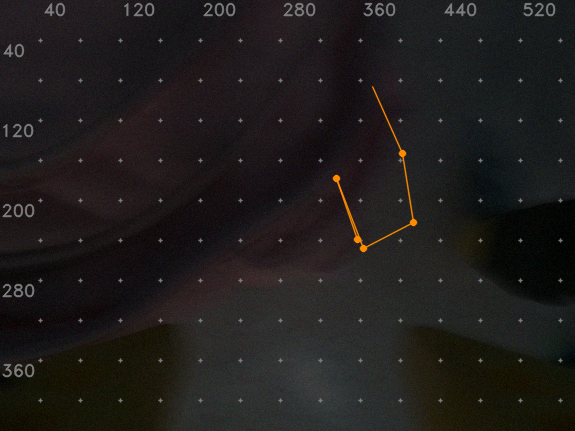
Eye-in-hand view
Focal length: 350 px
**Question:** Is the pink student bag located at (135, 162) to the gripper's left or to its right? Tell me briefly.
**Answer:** Should be left.

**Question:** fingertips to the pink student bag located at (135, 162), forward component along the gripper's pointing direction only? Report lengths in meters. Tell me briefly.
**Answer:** Approx. 0.047 meters.

